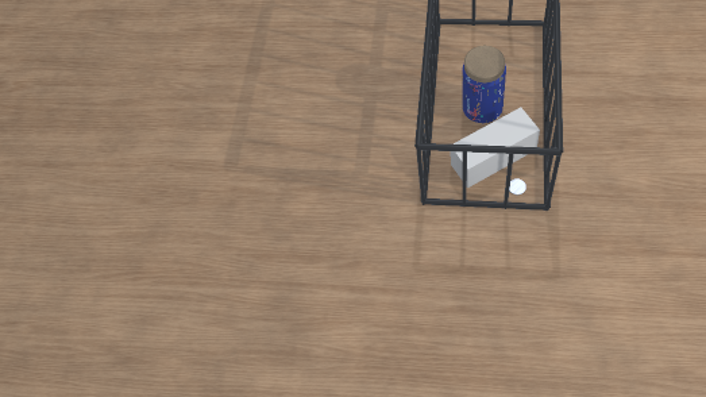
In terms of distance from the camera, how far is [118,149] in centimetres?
117.7

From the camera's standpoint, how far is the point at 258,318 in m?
1.02

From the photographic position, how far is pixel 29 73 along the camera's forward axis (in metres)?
1.27

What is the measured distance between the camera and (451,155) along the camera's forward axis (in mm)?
1064

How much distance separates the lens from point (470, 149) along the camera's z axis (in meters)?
0.91

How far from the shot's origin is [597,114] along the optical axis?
1098 mm

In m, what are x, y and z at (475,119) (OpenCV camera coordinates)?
(0.184, -0.118, 1.105)

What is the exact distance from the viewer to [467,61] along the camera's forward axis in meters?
1.03

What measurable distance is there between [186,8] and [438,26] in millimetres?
439

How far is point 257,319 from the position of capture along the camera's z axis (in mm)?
1021

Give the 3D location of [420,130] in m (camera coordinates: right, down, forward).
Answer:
(0.086, -0.086, 0.934)
